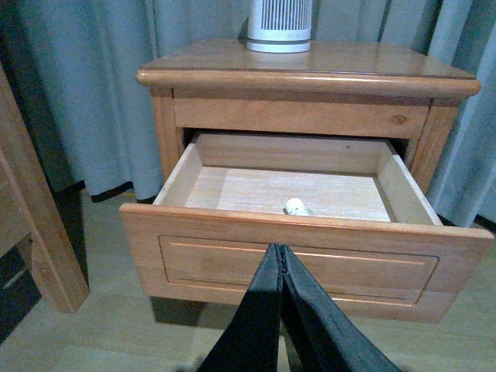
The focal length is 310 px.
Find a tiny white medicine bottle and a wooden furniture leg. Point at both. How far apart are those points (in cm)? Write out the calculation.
Tiny white medicine bottle: at (294, 207), depth ~ 47.8 cm
Wooden furniture leg: at (38, 225), depth ~ 56.0 cm
Gap in the image plane ~ 45.7 cm
Depth gap = 56.0 - 47.8 = 8.2 cm
Total distance = sqrt(gap in the image plane**2 + depth gap**2) = sqrt(45.7**2 + 8.2**2) = 46.4 cm
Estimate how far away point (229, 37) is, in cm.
80.1
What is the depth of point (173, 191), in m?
0.451
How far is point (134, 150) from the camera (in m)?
0.905
